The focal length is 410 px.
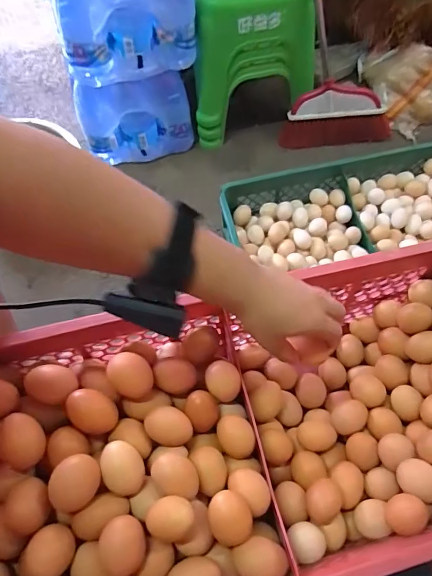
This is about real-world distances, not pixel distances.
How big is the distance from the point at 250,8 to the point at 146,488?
99.2 centimetres

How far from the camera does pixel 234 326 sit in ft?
1.739

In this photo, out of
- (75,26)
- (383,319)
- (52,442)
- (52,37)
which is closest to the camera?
(52,442)

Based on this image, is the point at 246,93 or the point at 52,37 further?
the point at 52,37

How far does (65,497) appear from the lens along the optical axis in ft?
1.210

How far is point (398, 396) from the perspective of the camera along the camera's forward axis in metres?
0.490

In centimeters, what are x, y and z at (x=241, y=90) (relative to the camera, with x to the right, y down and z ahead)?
(8.0, -51.5, 121.3)

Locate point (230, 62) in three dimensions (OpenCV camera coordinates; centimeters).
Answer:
(4.3, -51.1, 106.5)

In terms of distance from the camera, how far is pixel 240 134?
126.0cm

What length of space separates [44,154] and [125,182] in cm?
5.1

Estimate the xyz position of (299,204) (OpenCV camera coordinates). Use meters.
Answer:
(0.204, -0.187, 1.006)

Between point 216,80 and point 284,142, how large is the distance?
27.0 centimetres

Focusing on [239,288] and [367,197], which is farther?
[367,197]

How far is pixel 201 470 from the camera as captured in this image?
1.360 ft

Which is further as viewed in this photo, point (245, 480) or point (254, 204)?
point (254, 204)

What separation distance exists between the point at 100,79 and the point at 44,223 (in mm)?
854

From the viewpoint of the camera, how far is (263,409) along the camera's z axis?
1.651 feet

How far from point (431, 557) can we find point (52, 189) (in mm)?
419

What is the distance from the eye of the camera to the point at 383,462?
0.445 m

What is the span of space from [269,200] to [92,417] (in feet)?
2.395

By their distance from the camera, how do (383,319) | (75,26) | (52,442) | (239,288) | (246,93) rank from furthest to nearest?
(246,93), (75,26), (383,319), (52,442), (239,288)

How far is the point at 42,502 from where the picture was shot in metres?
0.379

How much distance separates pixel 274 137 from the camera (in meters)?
1.260
